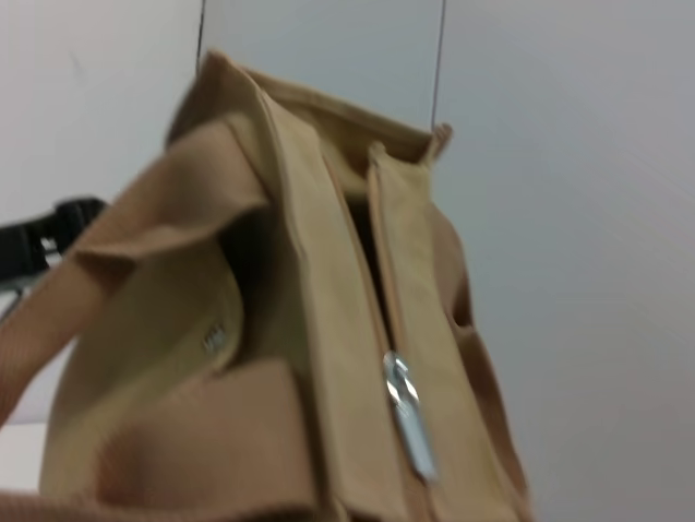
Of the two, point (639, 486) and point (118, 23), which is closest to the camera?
That's point (639, 486).

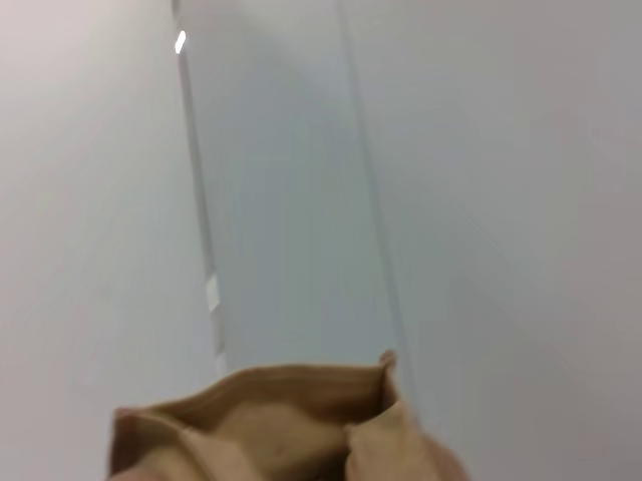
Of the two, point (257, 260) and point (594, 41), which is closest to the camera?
That's point (594, 41).

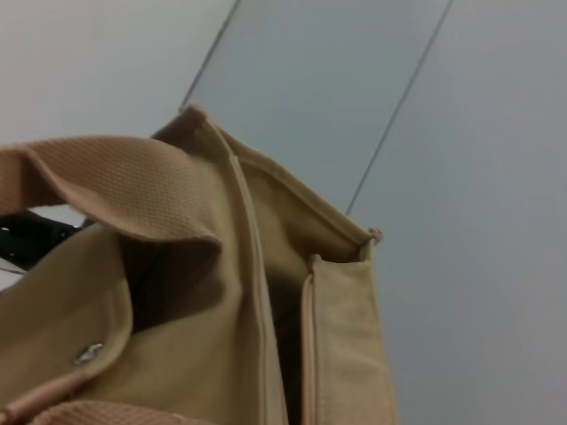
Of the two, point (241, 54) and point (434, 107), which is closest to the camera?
That's point (434, 107).

